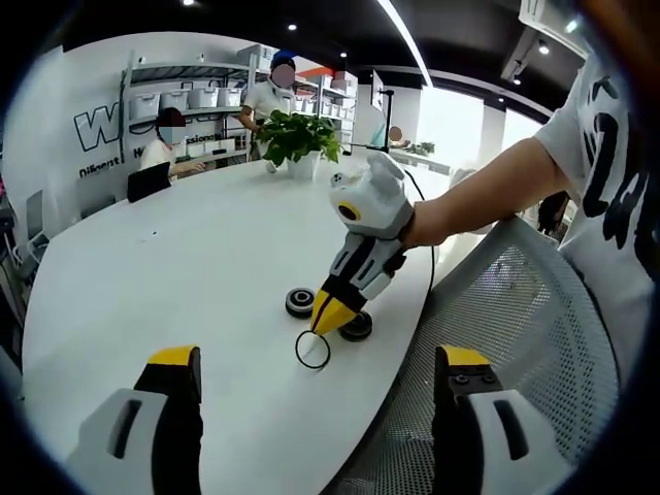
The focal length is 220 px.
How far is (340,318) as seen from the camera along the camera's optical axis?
222 millimetres

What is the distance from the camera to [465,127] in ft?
12.205

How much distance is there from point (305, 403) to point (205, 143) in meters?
2.747

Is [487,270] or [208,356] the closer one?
[208,356]

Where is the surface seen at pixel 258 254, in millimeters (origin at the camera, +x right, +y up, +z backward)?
(-129, -6, -396)

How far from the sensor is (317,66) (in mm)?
3267

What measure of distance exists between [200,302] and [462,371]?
320 mm

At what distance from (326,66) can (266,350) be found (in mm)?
5155

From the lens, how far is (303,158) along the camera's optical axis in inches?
33.52

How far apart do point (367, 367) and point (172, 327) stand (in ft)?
0.844

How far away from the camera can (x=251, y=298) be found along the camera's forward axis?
299 millimetres

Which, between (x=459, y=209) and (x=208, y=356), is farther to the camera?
(x=459, y=209)

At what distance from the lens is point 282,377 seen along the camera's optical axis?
7.92 inches

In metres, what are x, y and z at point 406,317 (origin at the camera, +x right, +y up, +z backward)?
(0.115, -0.095, -0.289)

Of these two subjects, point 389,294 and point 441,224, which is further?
point 389,294

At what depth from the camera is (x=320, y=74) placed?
2800 millimetres

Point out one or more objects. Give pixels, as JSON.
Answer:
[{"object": "ring", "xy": [312, 351]}]

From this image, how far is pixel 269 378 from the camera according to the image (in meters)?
0.198
